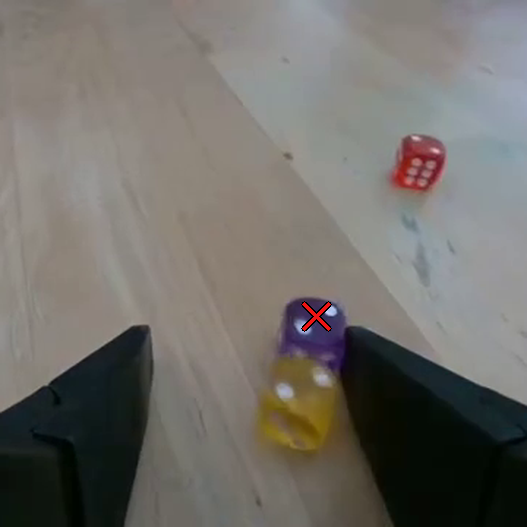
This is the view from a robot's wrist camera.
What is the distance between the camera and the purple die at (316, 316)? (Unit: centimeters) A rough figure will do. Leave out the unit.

10

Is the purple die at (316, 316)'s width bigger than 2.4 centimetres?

no

